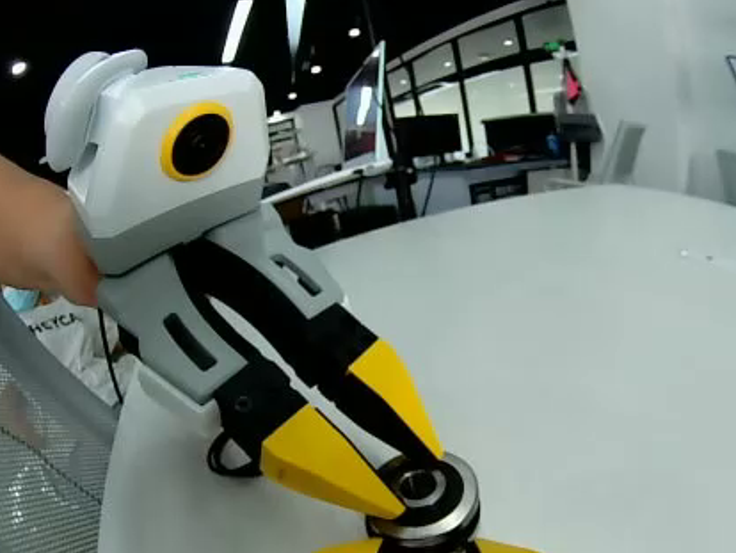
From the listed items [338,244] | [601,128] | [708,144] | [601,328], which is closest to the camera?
[601,328]

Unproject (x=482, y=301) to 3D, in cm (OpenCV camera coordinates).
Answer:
(9.2, 1.9, 29.5)

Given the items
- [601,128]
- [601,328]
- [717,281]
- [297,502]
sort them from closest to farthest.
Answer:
[297,502], [601,328], [717,281], [601,128]

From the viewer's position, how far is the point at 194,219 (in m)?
0.13

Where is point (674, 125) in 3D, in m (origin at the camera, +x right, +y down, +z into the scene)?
(1.648, -0.995, 1.499)

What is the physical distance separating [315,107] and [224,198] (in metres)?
5.19

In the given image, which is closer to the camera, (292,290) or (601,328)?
(292,290)

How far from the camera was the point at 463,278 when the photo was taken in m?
0.35

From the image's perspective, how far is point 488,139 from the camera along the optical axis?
305.9 centimetres

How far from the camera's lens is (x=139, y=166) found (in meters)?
0.09

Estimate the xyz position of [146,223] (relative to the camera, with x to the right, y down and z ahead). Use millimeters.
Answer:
(-70, -20, 105)

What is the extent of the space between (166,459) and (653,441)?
263 millimetres

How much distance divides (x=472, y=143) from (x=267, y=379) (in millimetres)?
4142

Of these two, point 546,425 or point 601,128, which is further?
point 601,128

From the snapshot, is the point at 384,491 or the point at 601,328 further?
the point at 601,328

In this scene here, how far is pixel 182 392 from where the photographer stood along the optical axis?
0.10 m

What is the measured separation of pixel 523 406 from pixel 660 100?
7.759 ft

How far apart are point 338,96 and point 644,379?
5438mm

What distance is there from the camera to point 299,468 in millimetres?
97

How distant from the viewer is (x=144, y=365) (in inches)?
4.11

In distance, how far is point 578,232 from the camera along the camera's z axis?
0.46 meters

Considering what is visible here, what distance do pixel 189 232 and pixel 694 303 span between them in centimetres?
34.3

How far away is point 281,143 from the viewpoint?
177.70 inches
